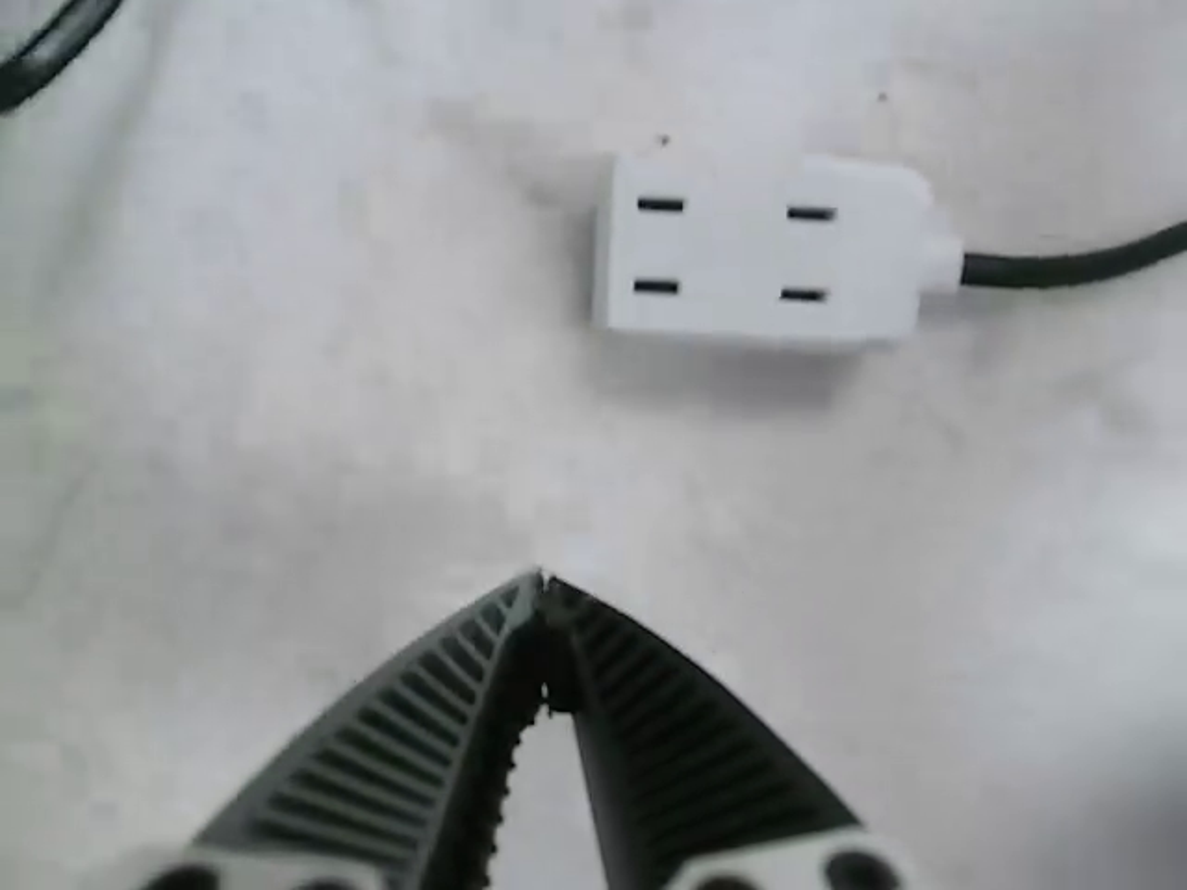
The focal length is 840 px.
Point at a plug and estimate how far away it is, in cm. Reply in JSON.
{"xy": [818, 254], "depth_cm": 13.9}
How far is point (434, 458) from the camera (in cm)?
15.4
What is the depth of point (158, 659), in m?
0.170
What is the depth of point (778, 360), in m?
0.146
